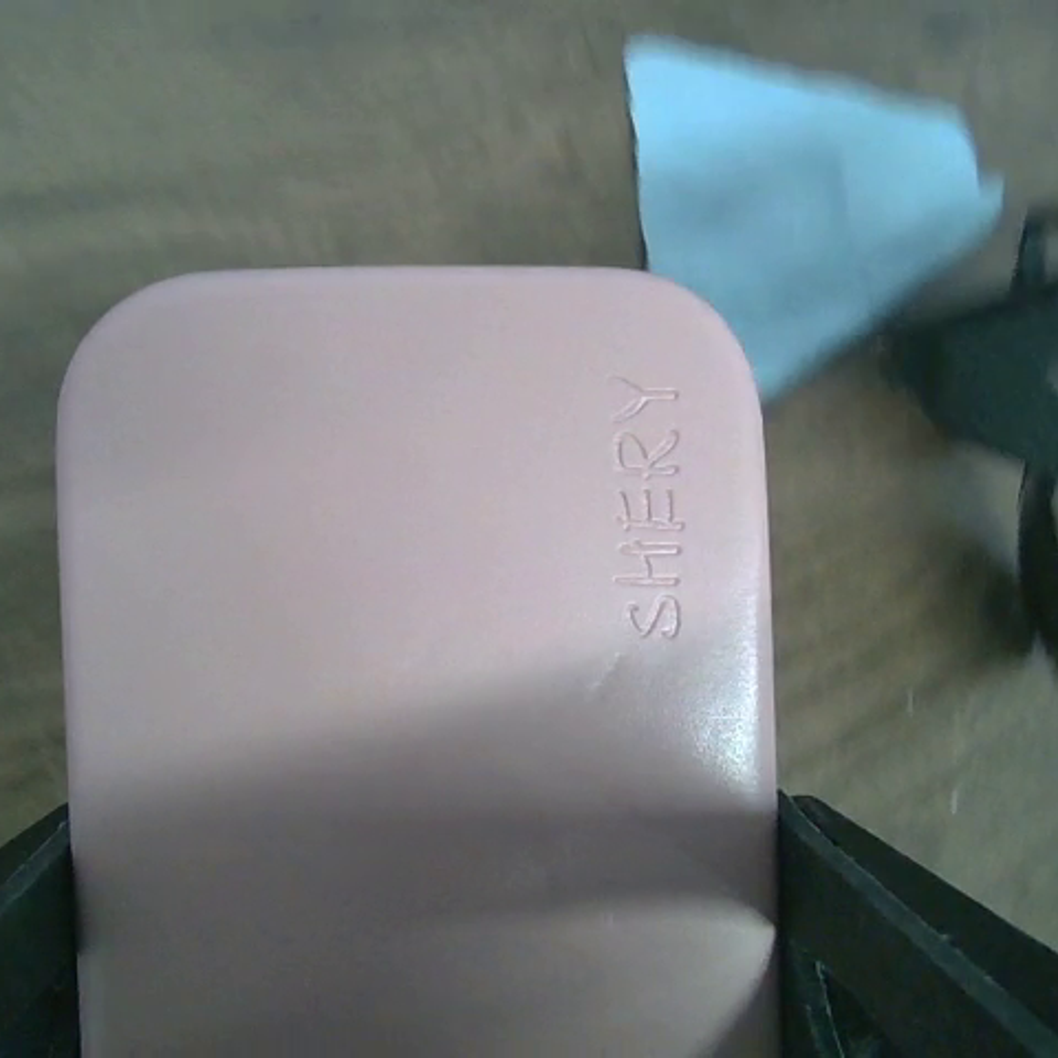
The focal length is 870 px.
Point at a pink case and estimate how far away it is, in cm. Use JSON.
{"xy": [415, 585], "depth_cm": 7.8}
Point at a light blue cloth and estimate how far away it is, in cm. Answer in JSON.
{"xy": [803, 197], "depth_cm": 27.6}
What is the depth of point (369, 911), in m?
0.08
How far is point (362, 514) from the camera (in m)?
0.08
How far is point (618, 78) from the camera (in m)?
0.27
